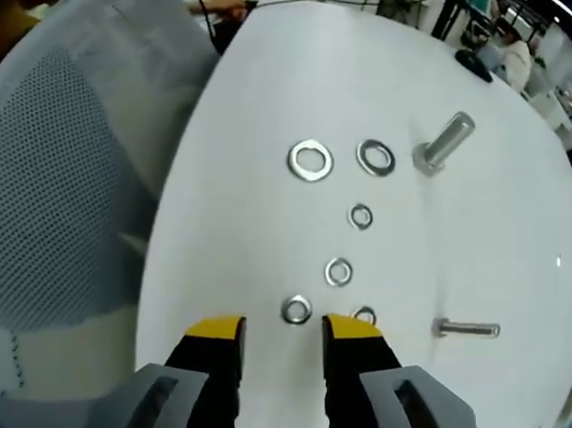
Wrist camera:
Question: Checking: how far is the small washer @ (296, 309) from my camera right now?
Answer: 13.5 cm

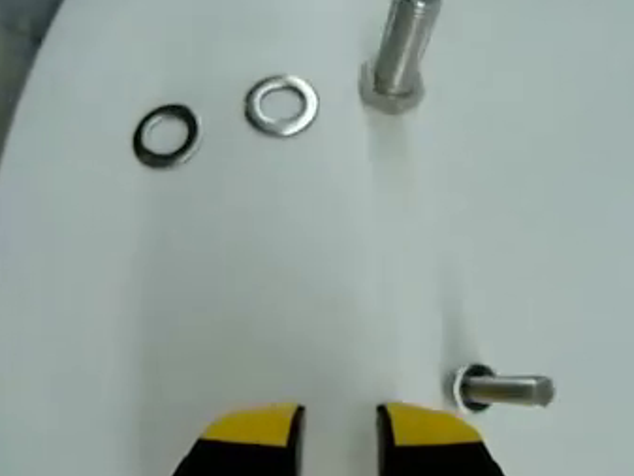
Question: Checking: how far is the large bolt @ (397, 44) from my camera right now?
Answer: 15.1 cm

